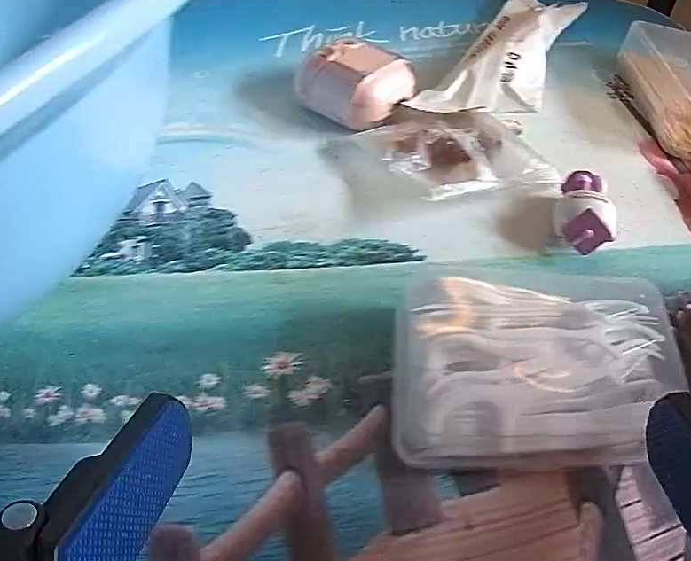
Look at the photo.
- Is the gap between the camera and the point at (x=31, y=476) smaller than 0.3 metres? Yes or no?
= Yes
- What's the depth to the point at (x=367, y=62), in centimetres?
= 20.8
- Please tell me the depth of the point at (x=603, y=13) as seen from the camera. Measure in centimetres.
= 31.9
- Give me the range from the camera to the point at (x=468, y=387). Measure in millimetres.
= 135
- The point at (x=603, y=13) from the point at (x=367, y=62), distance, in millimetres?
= 226
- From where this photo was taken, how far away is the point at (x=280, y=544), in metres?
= 0.127
